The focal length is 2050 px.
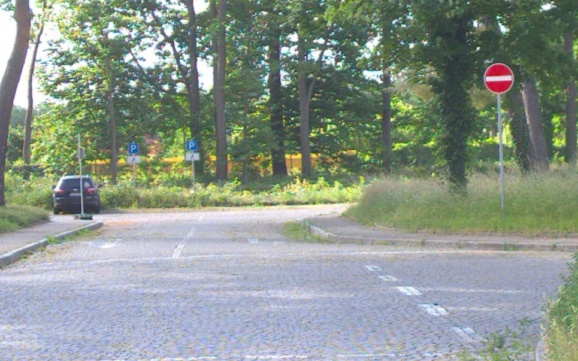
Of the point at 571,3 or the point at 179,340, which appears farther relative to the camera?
the point at 571,3

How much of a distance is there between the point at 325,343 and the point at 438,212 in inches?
1087

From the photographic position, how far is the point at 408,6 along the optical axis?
143 ft

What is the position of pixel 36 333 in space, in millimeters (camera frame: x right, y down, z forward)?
(-2340, 1406, 18946)

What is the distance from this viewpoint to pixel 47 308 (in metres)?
22.3

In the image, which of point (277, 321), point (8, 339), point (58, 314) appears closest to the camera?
point (8, 339)

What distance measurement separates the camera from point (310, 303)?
2205 cm

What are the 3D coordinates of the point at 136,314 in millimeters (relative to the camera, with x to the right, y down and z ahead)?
(-1548, 1357, 20869)

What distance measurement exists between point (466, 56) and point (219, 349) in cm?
2932

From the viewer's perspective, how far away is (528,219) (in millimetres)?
39924

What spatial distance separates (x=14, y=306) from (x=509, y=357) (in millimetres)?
8419

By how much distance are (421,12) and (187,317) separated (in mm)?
25554

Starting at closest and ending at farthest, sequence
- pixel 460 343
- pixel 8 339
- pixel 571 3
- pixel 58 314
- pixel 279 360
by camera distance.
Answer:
pixel 279 360, pixel 460 343, pixel 8 339, pixel 58 314, pixel 571 3

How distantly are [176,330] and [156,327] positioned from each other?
20.5 inches

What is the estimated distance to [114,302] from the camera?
2294cm

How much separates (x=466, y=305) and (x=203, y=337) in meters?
4.12

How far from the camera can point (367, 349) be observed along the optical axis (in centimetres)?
1655

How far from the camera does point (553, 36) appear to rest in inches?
1721

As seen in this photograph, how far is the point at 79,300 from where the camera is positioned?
76.7 feet

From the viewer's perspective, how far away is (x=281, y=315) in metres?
20.3

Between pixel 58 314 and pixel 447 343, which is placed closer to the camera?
pixel 447 343

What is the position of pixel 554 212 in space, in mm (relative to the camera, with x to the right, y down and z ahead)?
(5085, 615, 39394)

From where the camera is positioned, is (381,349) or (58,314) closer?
(381,349)
